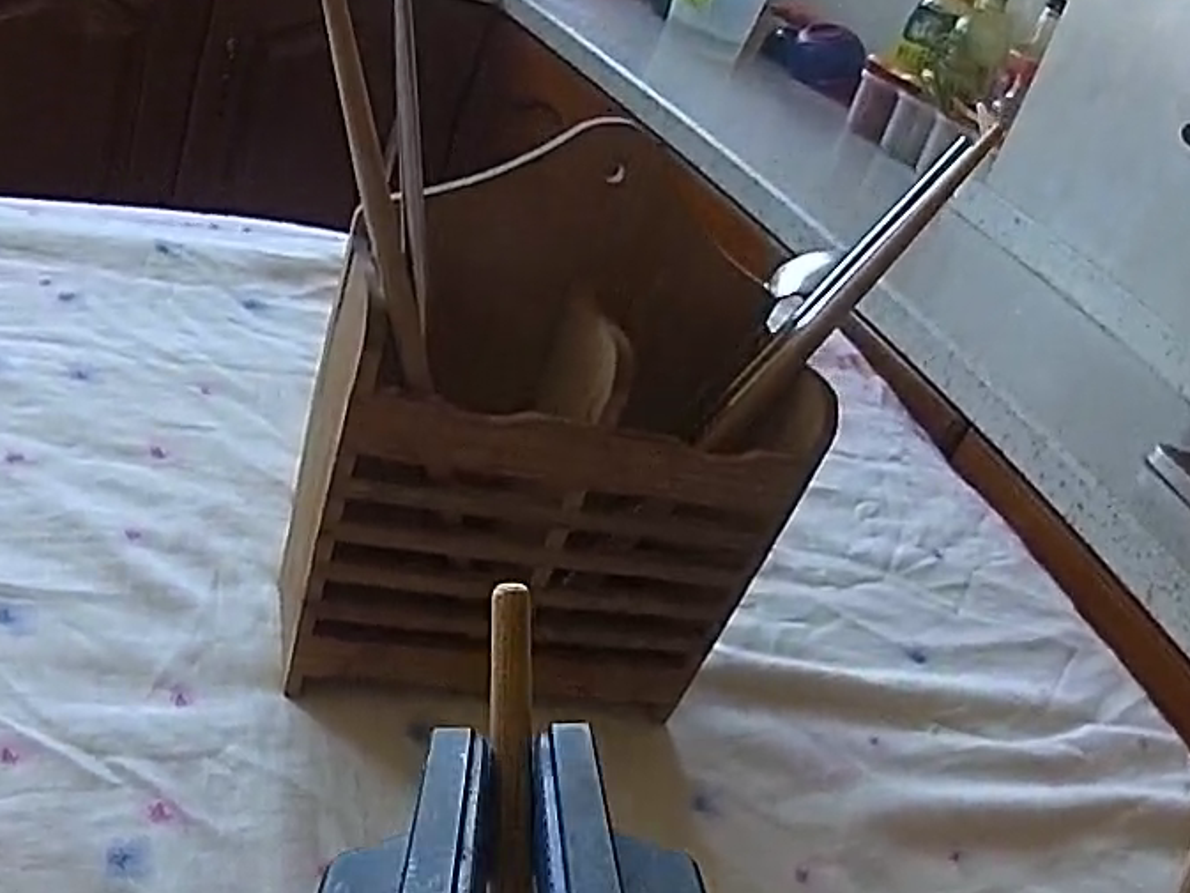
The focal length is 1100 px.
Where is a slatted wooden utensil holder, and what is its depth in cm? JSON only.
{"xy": [633, 536], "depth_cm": 32.7}
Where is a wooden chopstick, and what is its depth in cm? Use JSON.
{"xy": [396, 289], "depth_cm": 27.3}
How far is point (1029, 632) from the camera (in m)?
0.512
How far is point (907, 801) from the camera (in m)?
0.386
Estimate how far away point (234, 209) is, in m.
1.380
